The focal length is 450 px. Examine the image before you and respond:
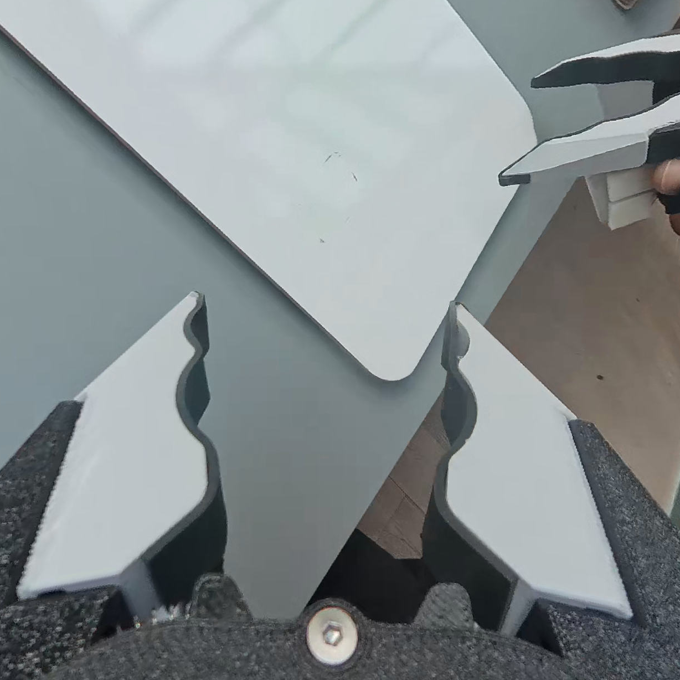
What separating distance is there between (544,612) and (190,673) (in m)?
0.044

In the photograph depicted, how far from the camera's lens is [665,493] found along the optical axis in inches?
65.28

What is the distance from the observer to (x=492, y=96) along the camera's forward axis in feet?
1.043

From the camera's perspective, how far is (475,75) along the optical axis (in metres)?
0.312

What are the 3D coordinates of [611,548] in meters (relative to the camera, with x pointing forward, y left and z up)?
(0.066, -0.040, -0.031)

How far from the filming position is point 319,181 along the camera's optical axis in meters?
0.233

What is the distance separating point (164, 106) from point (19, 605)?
0.659 ft

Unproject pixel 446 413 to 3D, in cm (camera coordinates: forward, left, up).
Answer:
(10.9, -2.5, -1.8)

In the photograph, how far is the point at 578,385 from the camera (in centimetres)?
150.8

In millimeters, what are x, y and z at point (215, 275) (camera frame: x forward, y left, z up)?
(197, 56, 29)

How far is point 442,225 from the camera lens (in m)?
0.273

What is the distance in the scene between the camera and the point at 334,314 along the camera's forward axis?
223mm

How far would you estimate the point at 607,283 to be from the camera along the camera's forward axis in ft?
5.535

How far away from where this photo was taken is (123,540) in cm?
6.4
